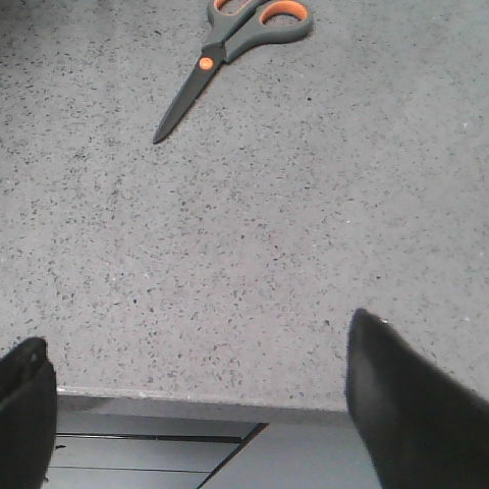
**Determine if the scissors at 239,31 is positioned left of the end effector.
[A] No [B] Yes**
A

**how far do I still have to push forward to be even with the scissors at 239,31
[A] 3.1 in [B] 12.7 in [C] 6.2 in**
B

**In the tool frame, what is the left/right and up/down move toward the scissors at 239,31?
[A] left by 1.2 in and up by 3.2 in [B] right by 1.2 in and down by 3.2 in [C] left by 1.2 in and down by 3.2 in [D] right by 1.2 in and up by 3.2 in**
D

